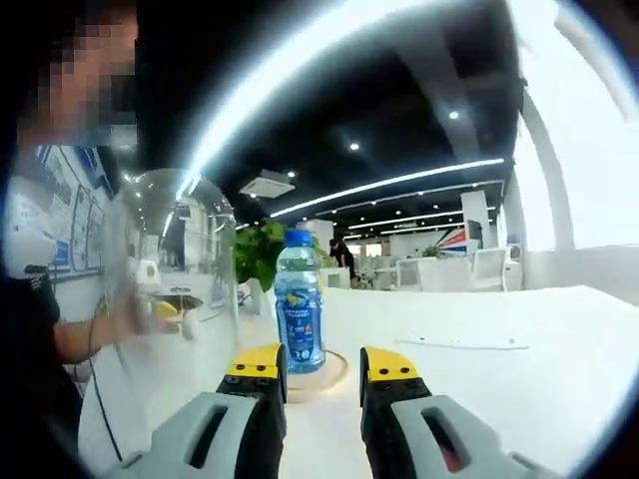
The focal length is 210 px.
Can you tell me whether the spot at pixel (474,310) or the spot at pixel (367,147) is closer to the camera?

spot at pixel (474,310)

What depth would a depth sensor at the camera report for the spot at pixel (178,102), in meters? Number only.

1.66

distance from camera to the spot at pixel (457,179), in meters? Number only.

3.88

